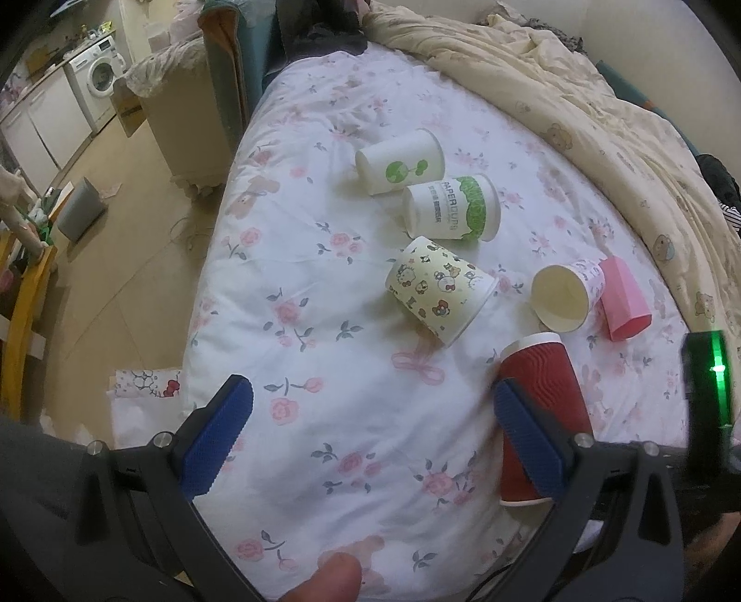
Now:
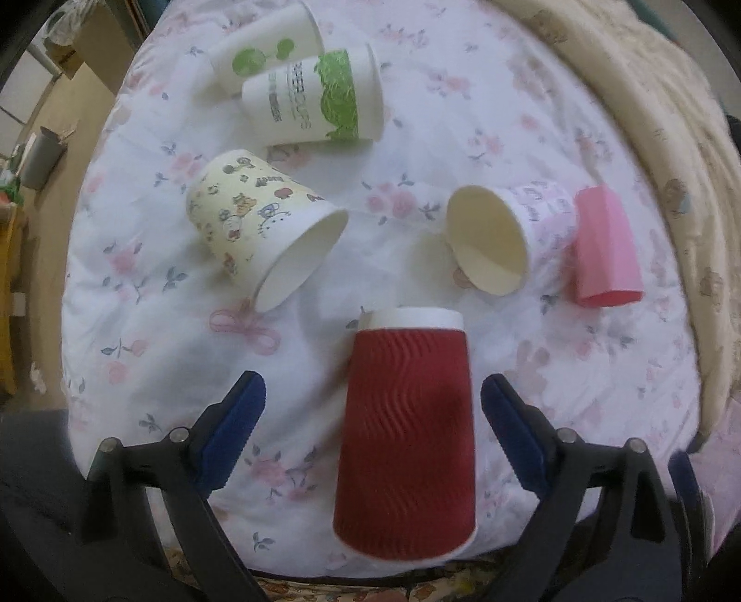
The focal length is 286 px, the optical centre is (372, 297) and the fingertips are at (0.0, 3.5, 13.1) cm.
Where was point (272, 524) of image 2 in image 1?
[435, 536]
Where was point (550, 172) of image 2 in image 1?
[579, 256]
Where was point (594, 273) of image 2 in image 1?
[619, 315]
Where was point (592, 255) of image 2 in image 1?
[615, 304]
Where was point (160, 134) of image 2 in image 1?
[312, 211]
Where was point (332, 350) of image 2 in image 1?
[480, 379]
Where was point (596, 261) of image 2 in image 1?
[619, 306]
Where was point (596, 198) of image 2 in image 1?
[611, 265]
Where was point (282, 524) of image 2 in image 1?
[445, 533]
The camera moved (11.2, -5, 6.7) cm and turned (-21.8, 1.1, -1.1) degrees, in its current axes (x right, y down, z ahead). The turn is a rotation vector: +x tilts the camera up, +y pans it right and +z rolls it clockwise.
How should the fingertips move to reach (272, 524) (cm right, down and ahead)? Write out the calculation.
Match in image 1: (435, 536)
Lens distortion: too large to triangulate
Depth ≈ 14.7 cm
Right of the camera ≈ -7.2 cm
Down from the camera ≈ 16.3 cm
Offset = (right, down, depth) − fingertips = (-7.2, 16.3, 14.7) − (0.0, 3.5, 13.1) = (-7.2, 12.8, 1.6) cm
Between the fingers? no
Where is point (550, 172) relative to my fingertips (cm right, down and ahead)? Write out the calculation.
Match in image 1: (579, 256)
Lens distortion: too large to triangulate
Depth ≈ 21.3 cm
Right of the camera ≈ 16.8 cm
Down from the camera ≈ -11.8 cm
Offset = (right, down, depth) − fingertips = (16.8, -11.8, 21.3) − (0.0, 3.5, 13.1) = (16.8, -15.3, 8.2) cm
Between the fingers? no
